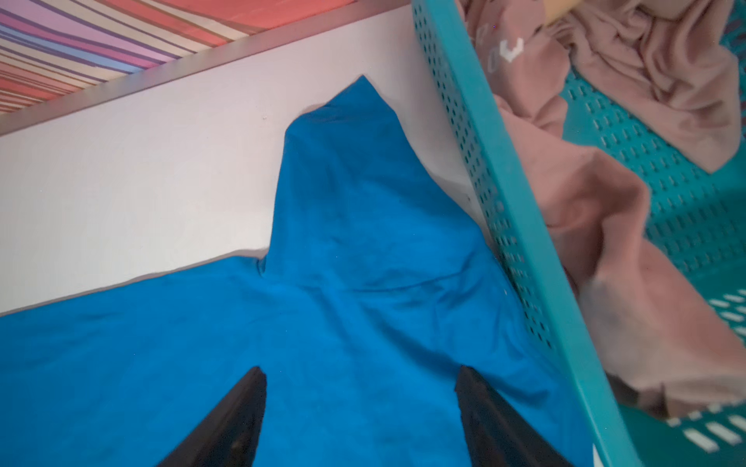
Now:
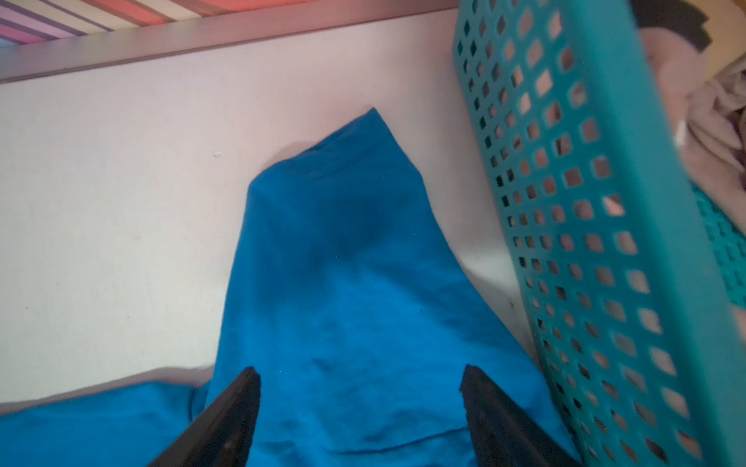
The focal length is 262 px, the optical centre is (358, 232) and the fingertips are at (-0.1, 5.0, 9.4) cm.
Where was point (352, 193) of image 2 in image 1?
[352, 130]
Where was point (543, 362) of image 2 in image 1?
[494, 237]
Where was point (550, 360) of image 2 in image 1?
[497, 236]
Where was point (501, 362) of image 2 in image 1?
[460, 234]
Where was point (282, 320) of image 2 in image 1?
[311, 213]
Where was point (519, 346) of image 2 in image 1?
[476, 225]
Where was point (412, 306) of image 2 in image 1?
[395, 199]
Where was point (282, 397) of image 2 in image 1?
[312, 259]
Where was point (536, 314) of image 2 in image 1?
[484, 204]
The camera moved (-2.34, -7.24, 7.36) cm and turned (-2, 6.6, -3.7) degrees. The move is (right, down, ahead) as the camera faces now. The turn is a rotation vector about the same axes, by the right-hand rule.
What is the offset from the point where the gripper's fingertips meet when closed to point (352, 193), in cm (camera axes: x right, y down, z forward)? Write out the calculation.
In image 1: (352, 130)
Lens distortion: small, but non-square pixels can throw off triangulation
Estimated depth ≈ 15.5 cm
Right of the camera = (x - centre x) · depth / focal length = (352 - 358) · 15.5 / 262 = -0.4 cm
Down from the camera = (y - centre y) · depth / focal length = (193 - 232) · 15.5 / 262 = -2.3 cm
Offset = (right, down, depth) - fingertips = (-0.4, -2.3, 15.5) - (-0.1, 5.0, 9.4) = (-0.3, -7.3, 6.1) cm
Between the fingers? no
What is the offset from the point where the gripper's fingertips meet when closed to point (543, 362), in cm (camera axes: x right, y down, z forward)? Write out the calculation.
In image 1: (494, 237)
Lens distortion: small
Corrected for the turn = (494, 237) rotated by (2, -6.6, 3.7) degrees = (457, 235)
Disparity in y = 235 - 362 = -127 px
Pixels from centre = 235 - 232 = 3 px
Depth = (focal length · move down - pixels from centre · move ahead) / disparity = (262 · (-7.24) - 3 · 7.36) / (-127) = (-1896.88 - 22.08) / (-127) = -1918.96 / (-127) = 15.1 cm
Right of the camera ≈ 10.8 cm
Down from the camera ≈ 7.0 cm
Offset = (right, down, depth) - fingertips = (10.8, 7.0, 15.1) - (-0.1, 5.0, 9.4) = (10.9, 2.0, 5.7) cm
Between the fingers? no
